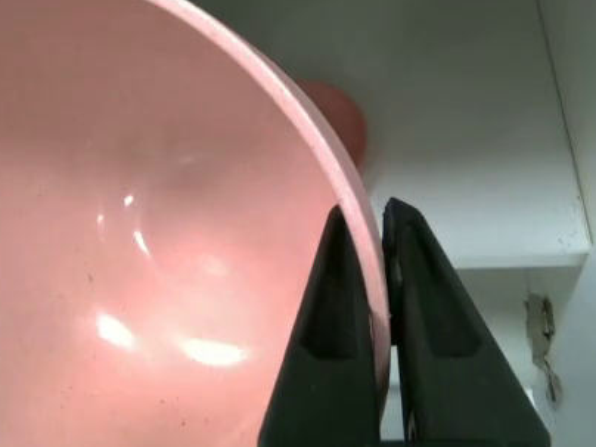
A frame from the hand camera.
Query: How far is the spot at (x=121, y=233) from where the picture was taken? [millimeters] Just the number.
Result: 169
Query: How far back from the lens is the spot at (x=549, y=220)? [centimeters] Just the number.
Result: 27.6
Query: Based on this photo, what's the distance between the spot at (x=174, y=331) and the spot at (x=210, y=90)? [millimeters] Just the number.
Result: 82
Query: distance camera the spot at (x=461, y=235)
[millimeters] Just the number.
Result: 293
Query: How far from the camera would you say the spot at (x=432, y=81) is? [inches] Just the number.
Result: 14.3
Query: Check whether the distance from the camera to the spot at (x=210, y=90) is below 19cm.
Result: yes
